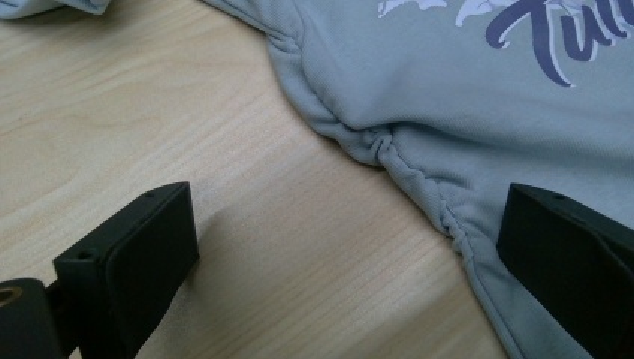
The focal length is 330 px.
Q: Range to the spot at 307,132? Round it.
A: approximately 11 centimetres
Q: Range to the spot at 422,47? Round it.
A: approximately 11 centimetres
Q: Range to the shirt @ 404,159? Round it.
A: approximately 9 centimetres
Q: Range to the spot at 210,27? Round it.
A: approximately 13 centimetres
